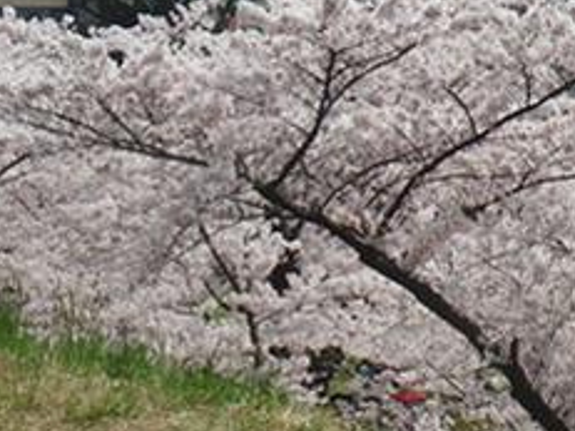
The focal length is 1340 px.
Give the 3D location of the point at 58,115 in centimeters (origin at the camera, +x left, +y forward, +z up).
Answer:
(189, 1100, 82)

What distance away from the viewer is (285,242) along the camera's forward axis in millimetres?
11640

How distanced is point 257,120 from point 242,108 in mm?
299

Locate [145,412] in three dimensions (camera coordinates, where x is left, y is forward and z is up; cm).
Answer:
(53, 497, -73)

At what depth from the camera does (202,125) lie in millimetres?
10266

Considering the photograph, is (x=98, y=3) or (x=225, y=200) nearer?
(x=225, y=200)

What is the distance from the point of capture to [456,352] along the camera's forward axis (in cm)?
1121

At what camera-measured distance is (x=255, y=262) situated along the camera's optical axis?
12.0m

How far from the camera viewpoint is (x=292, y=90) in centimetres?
1024

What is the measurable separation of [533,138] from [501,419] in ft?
7.75

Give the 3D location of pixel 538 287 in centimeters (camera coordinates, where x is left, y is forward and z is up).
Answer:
(-192, 1023, -55)

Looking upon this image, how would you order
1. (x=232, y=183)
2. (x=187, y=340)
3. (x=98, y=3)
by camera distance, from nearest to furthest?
(x=232, y=183)
(x=187, y=340)
(x=98, y=3)

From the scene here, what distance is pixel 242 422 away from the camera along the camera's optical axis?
4864 millimetres

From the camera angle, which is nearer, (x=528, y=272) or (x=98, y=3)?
(x=528, y=272)

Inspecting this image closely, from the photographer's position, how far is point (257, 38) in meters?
10.5

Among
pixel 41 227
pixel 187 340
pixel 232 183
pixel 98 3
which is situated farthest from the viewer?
pixel 98 3

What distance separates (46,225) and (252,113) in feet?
17.3

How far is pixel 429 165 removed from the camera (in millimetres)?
9765

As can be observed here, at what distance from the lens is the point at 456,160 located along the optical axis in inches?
408

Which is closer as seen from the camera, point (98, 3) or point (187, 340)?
point (187, 340)

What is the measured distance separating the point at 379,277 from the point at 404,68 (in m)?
2.13

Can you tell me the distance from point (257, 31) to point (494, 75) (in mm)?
2432

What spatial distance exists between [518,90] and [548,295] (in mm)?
1579
